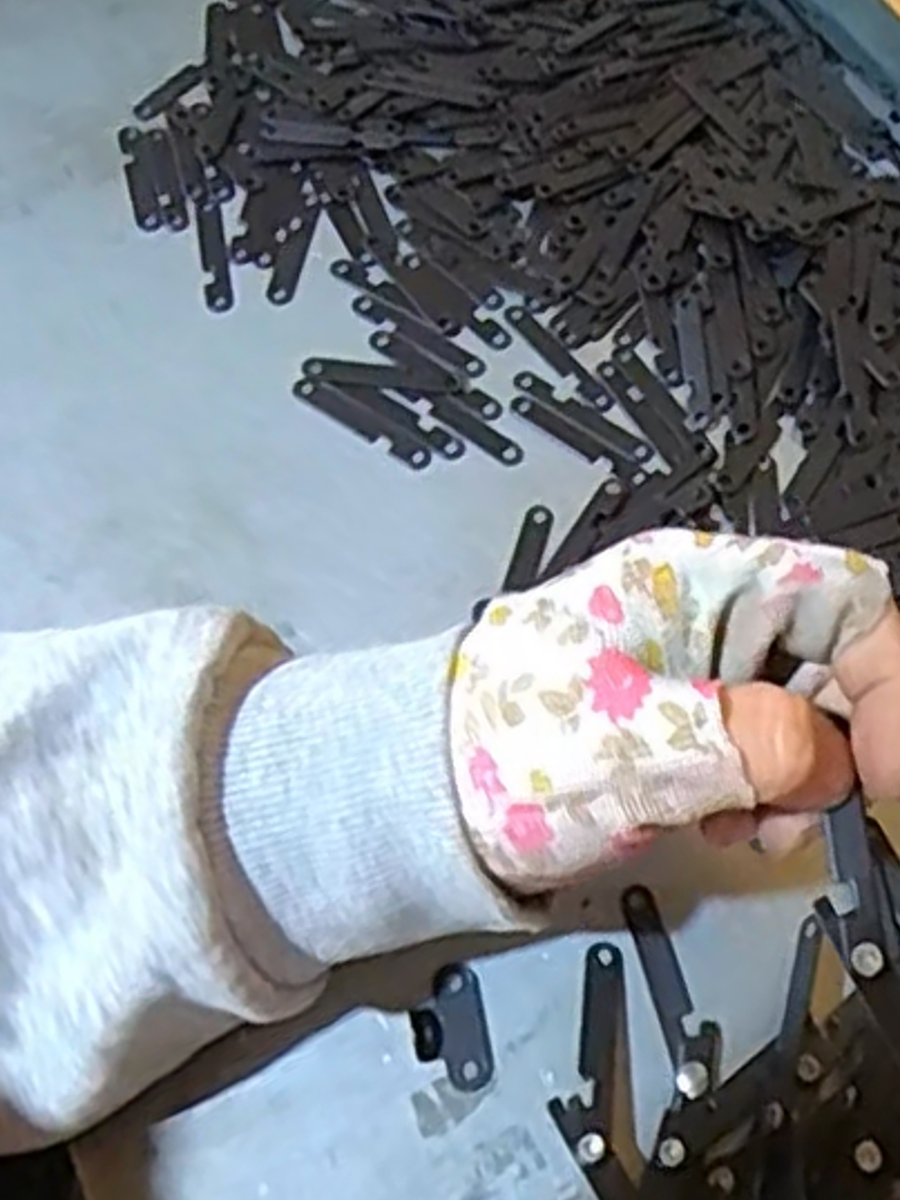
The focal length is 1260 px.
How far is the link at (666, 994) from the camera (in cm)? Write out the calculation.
Edges: (639, 885), (703, 1099)
Real size ~ 5.7 cm
Apparent size = sqrt((703 - 639)**2 + (1099 - 885)**2) = 223 px
Depth = focal length * real size / apparent size = 1260 * 5.7 / 223 = 32.2 cm
